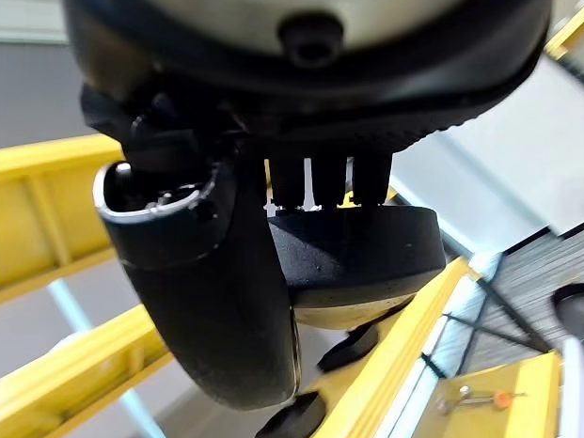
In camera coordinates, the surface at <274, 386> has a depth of 7.8 cm.
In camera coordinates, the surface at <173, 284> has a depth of 6.3 cm.
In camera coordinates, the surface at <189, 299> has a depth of 6.4 cm.
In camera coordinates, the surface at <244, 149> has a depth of 6.3 cm.
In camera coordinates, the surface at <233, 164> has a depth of 6.1 cm.
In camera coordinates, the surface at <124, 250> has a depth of 5.8 cm.
